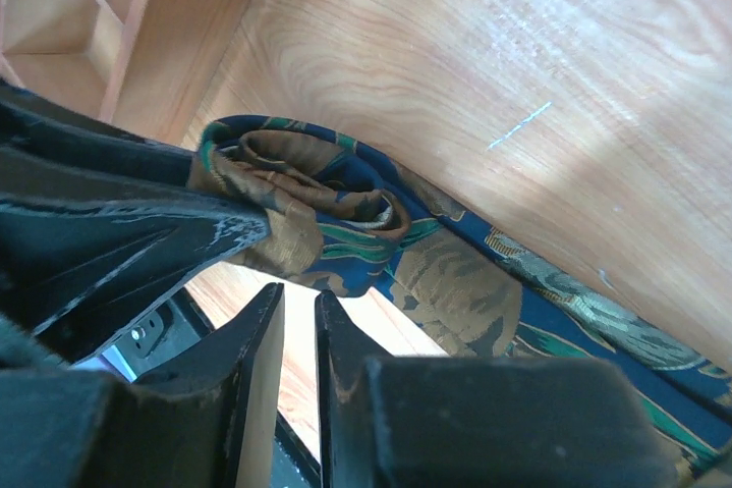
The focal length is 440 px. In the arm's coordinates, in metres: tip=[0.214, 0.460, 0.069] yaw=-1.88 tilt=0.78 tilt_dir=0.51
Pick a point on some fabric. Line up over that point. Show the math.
Fabric: pixel (369, 228)
Where the gripper would land: (320, 279)
Offset right in the image ≈ 0.016 m
Offset up in the image ≈ 0.021 m
Image right, in the arm's axes = (cos(yaw), sin(yaw)) = (cos(-1.88), sin(-1.88)) = (-0.304, -0.953)
Image up, in the arm's axes = (-sin(yaw), cos(yaw)) = (0.953, -0.304)
Move = offset right × image right + offset up × image up = 0.016 × (-0.304, -0.953) + 0.021 × (0.953, -0.304) = (0.015, -0.022) m
Target = tip + move = (0.214, 0.460) + (0.015, -0.022) = (0.229, 0.438) m
Length of the move = √(0.015² + (-0.022)²) = 0.027 m
Lined up before moving (within 0.02 m)? 0.027 ≥ 0.02, so no
